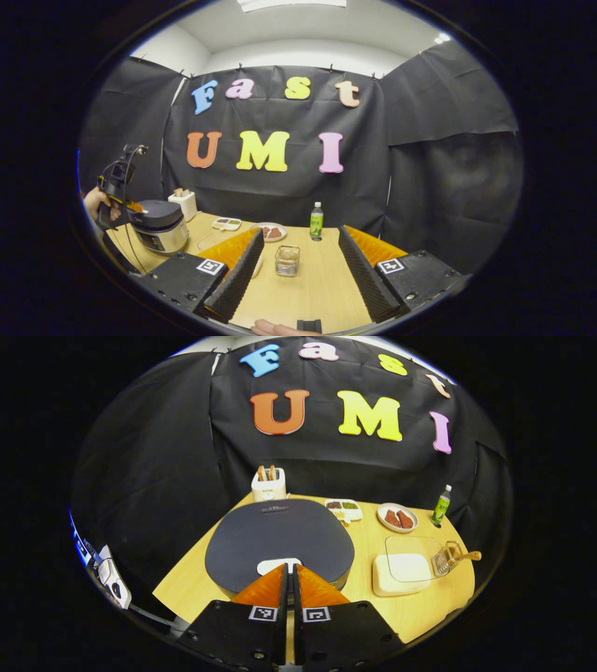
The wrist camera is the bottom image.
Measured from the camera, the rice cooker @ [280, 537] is 19.9 centimetres away.
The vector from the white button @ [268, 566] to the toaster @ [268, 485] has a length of 39.1 centimetres.
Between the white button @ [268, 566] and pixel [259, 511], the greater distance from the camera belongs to pixel [259, 511].
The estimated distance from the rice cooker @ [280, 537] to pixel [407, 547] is 45.5 centimetres.
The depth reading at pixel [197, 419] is 54.5 centimetres.
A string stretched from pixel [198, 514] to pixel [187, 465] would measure 33.2 centimetres.
